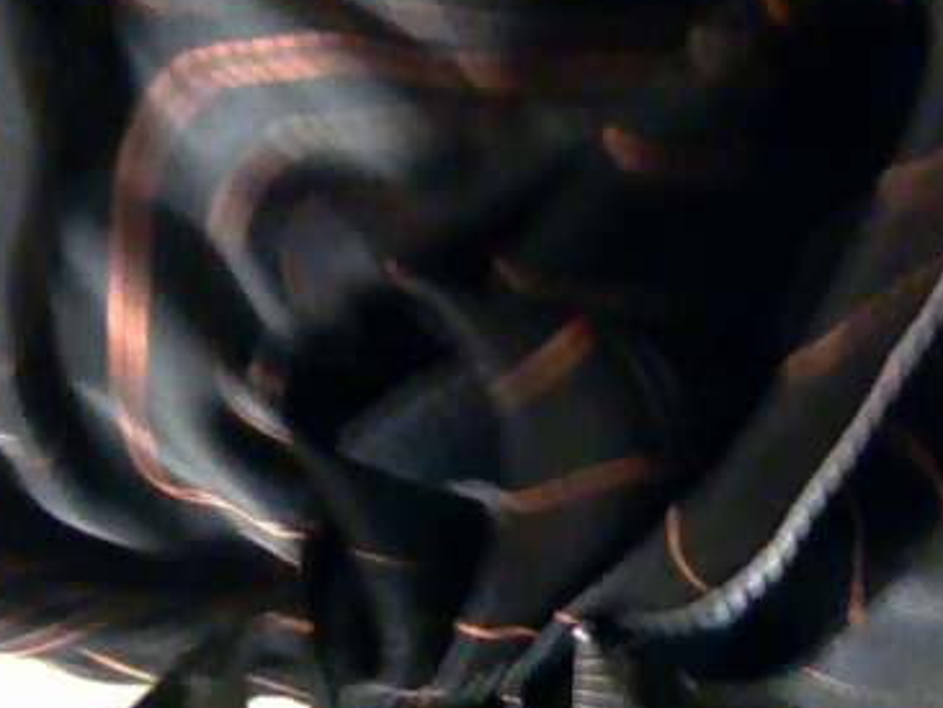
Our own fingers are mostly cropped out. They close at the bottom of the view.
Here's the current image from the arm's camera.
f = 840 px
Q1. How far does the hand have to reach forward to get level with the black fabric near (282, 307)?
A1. 2.9 cm

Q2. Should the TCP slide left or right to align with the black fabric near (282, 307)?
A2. left

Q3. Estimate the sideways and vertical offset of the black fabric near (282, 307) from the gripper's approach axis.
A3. 1.6 cm to the left and 3.5 cm up

